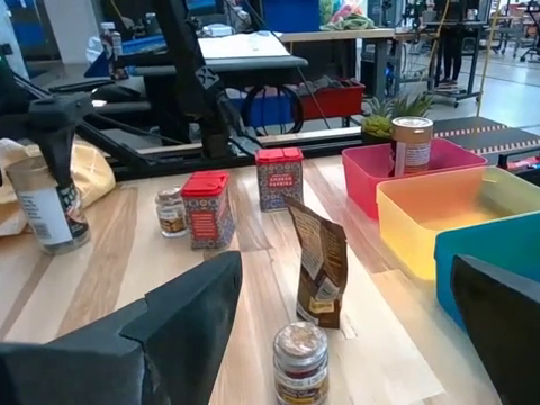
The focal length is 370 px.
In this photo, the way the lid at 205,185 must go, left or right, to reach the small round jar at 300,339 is right.
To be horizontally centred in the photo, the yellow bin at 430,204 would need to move left.
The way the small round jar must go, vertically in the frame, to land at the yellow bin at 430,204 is up.
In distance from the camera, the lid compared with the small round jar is farther.
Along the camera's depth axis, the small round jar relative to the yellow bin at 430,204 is closer.
